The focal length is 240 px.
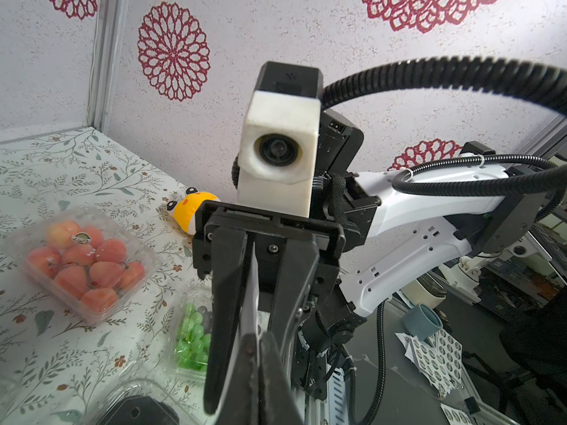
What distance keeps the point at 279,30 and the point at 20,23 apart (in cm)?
51.8

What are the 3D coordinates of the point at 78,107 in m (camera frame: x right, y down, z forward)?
(-0.578, -0.277, 0.620)

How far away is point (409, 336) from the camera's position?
692 mm

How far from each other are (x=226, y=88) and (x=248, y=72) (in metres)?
0.068

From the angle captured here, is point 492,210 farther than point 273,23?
No

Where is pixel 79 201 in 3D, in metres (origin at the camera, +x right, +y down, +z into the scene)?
(-0.418, -0.021, 0.452)

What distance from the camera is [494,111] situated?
0.552m

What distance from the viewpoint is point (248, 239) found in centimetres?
12.9

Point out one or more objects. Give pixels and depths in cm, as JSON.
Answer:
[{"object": "orange-red fruit box", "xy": [86, 264], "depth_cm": 31.6}, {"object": "white sticker sheet", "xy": [437, 359], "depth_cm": 68.2}, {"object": "green-and-black grape box", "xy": [194, 330], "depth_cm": 35.0}]

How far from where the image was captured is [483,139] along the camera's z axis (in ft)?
1.890

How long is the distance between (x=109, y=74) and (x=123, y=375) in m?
0.697

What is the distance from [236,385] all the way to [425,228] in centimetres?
41.1

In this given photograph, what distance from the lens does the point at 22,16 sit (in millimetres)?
415

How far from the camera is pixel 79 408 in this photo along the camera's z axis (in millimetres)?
260

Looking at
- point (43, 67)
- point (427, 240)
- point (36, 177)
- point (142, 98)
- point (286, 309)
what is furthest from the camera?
point (142, 98)

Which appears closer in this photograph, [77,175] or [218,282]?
[218,282]

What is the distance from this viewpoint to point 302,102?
106 millimetres

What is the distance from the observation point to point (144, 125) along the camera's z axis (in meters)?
0.679
